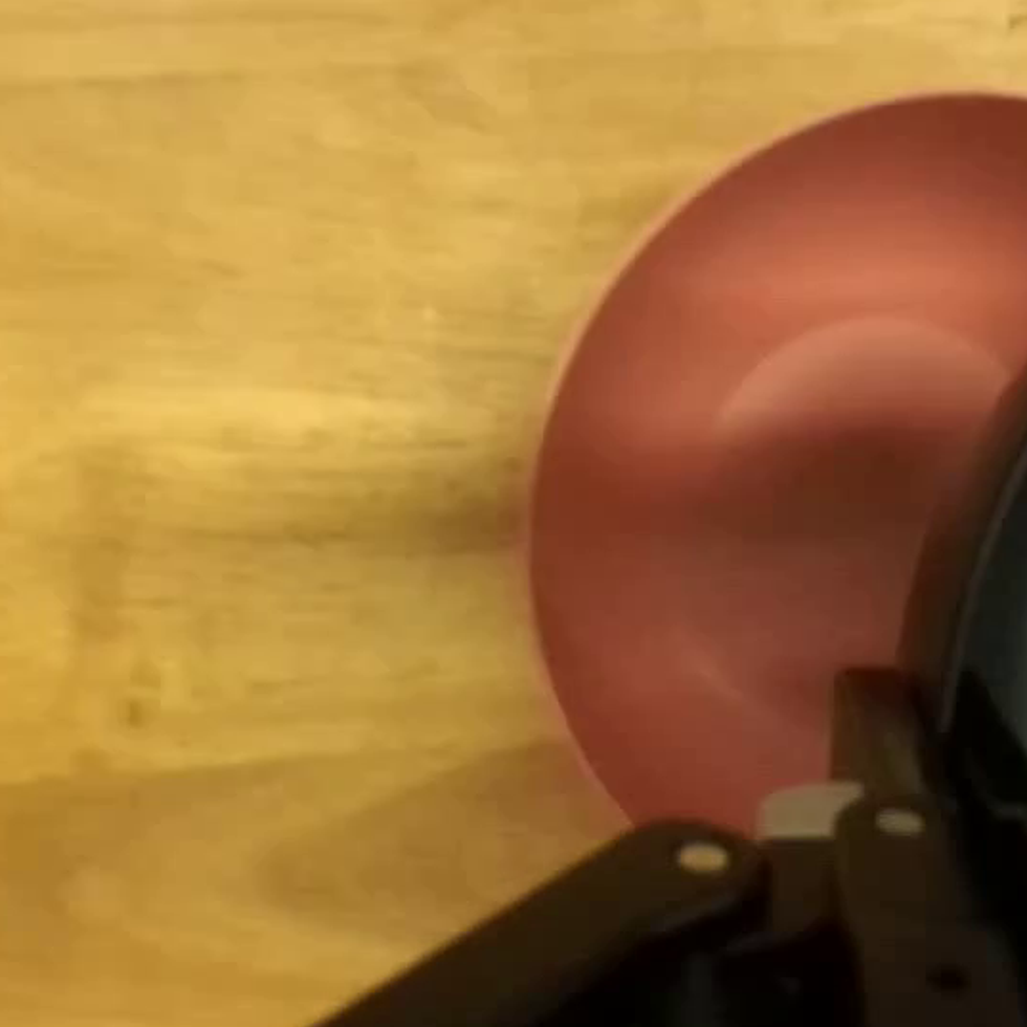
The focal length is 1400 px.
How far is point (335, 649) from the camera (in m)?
0.33
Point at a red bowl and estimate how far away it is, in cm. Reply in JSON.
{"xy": [825, 316], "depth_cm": 32.2}
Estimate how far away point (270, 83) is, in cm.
30.7
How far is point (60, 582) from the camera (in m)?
0.32
